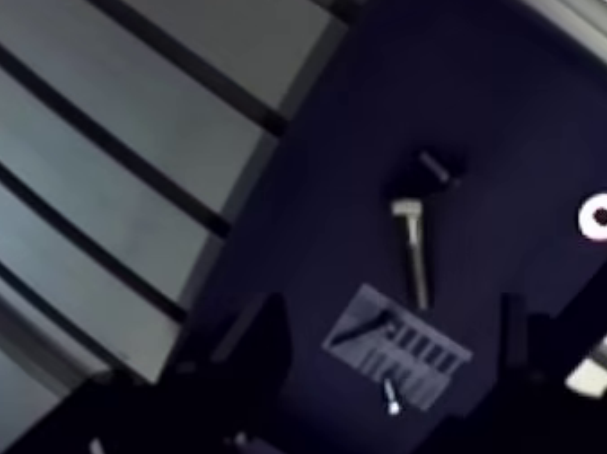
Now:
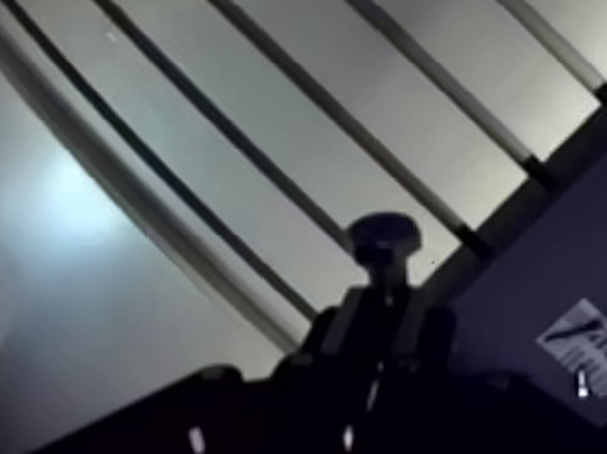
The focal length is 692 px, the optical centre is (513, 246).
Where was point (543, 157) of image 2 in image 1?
[277, 104]
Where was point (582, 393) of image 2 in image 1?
[394, 409]
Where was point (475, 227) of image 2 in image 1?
[220, 212]
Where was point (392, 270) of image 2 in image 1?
moved
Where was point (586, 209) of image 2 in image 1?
[335, 160]
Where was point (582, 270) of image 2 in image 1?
[352, 244]
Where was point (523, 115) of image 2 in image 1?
[240, 53]
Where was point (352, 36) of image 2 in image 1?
[52, 4]
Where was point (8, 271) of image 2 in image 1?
out of view
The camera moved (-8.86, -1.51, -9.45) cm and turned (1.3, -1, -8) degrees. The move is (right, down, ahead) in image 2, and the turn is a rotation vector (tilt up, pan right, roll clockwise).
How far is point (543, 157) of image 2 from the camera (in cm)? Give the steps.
Same point in image 1: (277, 104)
Lens distortion: too large to triangulate
Estimated depth ~ 33.1 cm
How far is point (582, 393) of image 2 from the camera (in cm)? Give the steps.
Same point in image 1: (394, 409)
Lens distortion: small
Without the rotation = (394, 409) rotated by (-1.3, 1, 8) degrees = (383, 408)
Disparity in x = 383 - 582 = -199 px
Pixels from centre = 383 - 513 = -130 px
Depth = (focal length * move right - pixels from centre * move ahead) / disparity = (692 * (-8.86) - (-130) * (-9.45)) / (-199) = (-6131.12 - 1228.5) / (-199) = -7359.62 / (-199) = 37.0 cm
